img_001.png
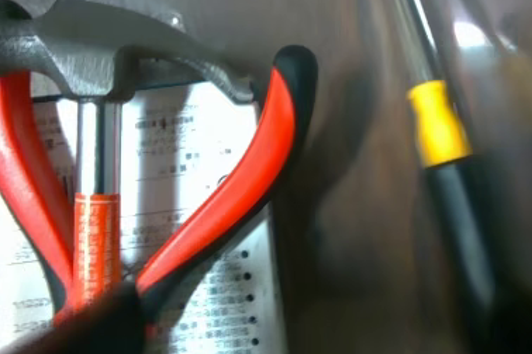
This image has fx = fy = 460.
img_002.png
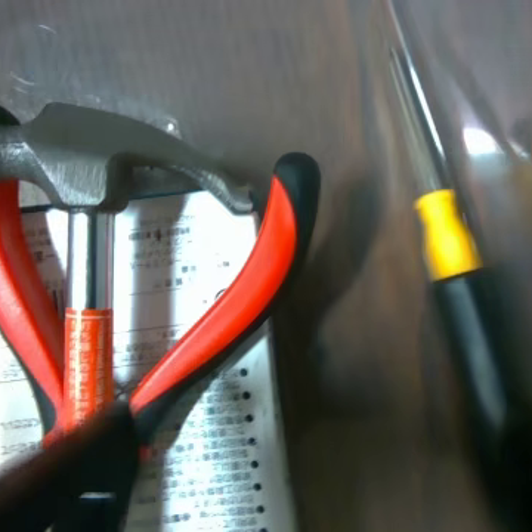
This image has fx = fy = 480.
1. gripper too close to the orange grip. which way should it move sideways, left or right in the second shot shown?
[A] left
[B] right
[B]
